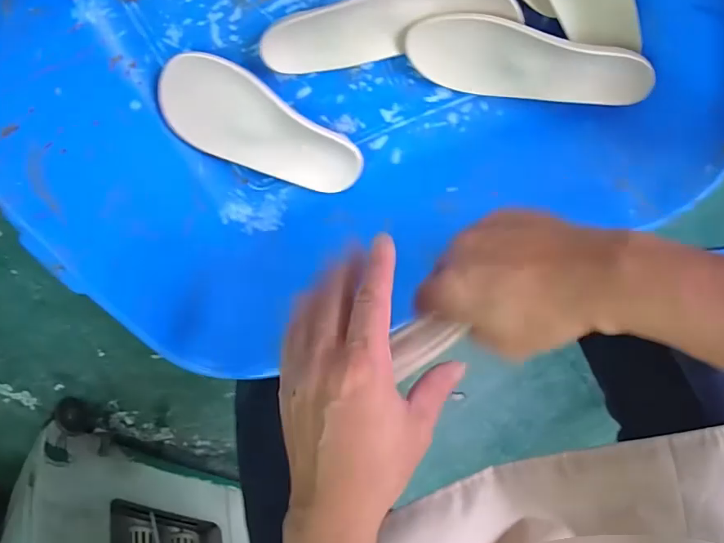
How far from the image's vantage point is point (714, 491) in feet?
0.88

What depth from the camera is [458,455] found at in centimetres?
104.5

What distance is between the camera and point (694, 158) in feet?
1.28

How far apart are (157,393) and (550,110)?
73.8cm

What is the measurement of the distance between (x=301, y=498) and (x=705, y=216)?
0.74 meters

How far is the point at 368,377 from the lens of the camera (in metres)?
0.26

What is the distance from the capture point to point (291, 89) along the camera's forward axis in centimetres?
47.9

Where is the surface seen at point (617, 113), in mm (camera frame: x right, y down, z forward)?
(240, -168, 439)

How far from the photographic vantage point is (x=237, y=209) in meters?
0.55

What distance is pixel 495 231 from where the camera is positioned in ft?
0.95

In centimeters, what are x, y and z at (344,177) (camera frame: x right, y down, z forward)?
(-2.1, -9.7, 52.2)

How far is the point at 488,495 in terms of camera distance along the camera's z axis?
0.36 meters

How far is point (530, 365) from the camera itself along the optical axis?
0.87 metres

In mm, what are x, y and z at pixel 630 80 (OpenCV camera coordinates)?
(234, -191, 400)

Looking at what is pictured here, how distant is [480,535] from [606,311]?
219 millimetres
